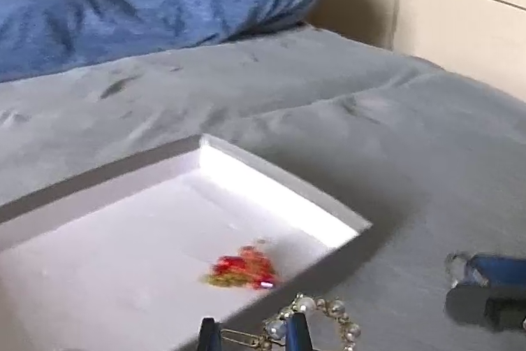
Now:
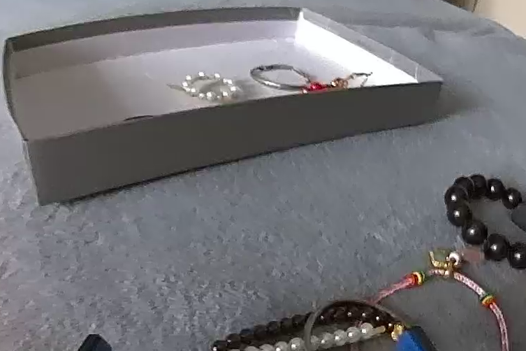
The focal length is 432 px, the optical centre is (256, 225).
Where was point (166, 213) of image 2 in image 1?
out of view
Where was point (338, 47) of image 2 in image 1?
[249, 180]
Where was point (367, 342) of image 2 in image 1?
out of view
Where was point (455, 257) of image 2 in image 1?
out of view
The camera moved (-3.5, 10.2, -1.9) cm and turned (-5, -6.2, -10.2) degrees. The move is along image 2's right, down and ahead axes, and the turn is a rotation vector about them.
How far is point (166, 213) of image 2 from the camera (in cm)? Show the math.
Match in image 1: out of view, so can't triangulate
Estimated depth ≈ 19.8 cm
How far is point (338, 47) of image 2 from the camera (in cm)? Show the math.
Match in image 1: (249, 180)
Lens distortion: too large to triangulate
Estimated depth ≈ 38.4 cm
